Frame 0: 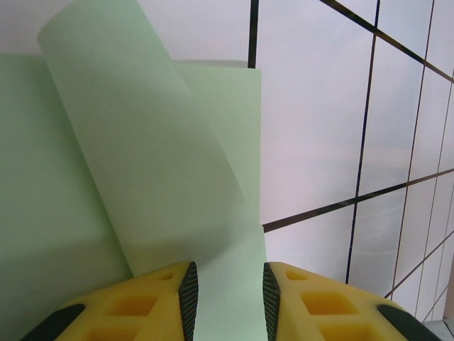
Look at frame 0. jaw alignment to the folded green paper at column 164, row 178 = 0.8 in left, then 1.2 in up.
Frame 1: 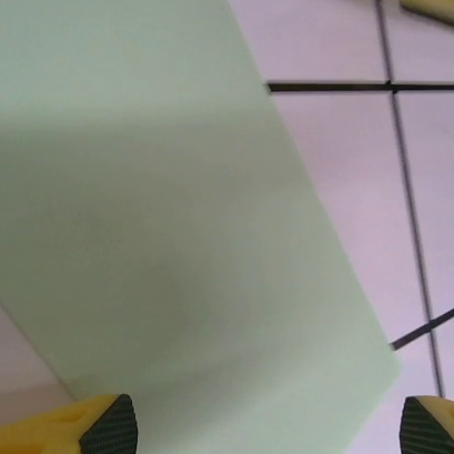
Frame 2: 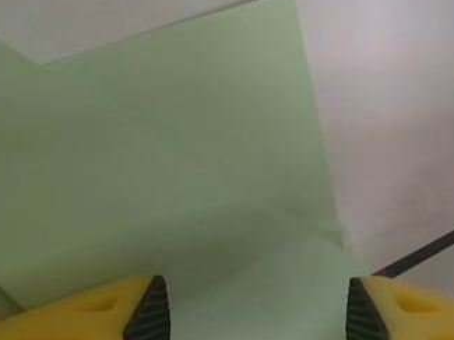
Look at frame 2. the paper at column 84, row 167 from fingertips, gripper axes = 1.1 in left, then 0.9 in up, then 0.2 in forward.
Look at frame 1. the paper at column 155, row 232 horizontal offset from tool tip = 1.2 in left.
